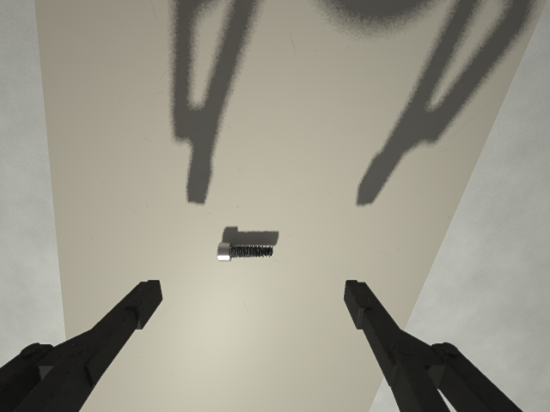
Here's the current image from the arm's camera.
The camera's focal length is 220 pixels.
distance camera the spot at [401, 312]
6.3 in
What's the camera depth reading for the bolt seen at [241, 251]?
5.4 in
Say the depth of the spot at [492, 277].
6.1 in
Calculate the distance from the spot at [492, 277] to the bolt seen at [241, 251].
7.0 in
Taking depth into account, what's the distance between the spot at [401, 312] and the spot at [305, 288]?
3.0 in
